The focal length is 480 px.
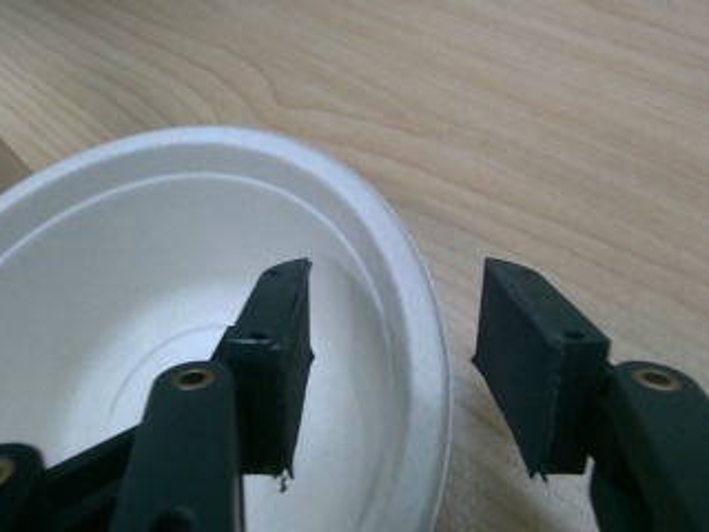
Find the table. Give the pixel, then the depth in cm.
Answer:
(605, 134), 15.8 cm

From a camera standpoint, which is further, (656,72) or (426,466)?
(656,72)

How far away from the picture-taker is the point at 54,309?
13.4 cm

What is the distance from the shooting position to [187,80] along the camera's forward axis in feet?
0.695

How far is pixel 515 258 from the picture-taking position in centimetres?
14.3

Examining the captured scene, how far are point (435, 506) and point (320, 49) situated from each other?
0.186 m

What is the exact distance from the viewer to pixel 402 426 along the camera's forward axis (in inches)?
3.23

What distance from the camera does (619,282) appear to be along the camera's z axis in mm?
133

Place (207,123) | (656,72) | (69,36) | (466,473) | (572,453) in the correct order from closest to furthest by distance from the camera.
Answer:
(572,453), (466,473), (656,72), (207,123), (69,36)

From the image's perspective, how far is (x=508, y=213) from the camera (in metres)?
0.150

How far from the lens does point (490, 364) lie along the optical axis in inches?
3.70

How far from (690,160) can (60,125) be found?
0.245 m

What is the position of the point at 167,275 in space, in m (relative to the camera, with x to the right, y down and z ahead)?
(-0.057, 0.003, 0.146)

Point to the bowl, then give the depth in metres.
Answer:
(109, 322), 0.144 metres

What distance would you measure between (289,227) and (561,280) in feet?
0.257

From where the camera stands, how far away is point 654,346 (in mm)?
124

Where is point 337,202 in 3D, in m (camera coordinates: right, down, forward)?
(-0.004, -0.014, 0.109)

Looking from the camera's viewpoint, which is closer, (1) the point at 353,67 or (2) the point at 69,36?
(1) the point at 353,67

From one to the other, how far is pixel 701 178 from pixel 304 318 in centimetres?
13.3
